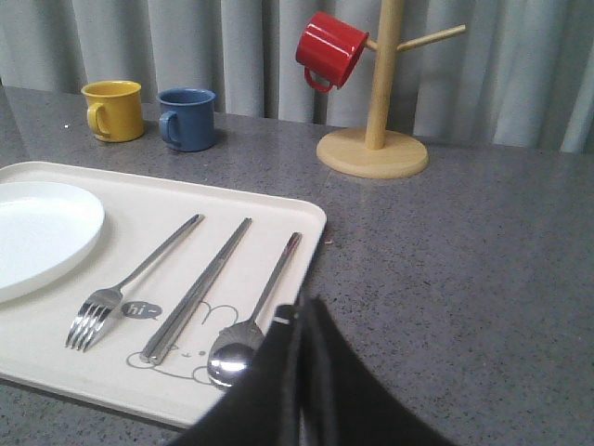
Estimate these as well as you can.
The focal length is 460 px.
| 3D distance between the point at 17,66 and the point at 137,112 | 35.0 centimetres |
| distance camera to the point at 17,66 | 82.8 centimetres |
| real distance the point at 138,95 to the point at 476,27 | 47.4 centimetres |
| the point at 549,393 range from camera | 29.7 centimetres |
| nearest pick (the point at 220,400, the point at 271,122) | the point at 220,400 |
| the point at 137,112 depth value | 65.1 centimetres |
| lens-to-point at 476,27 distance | 62.6 centimetres |
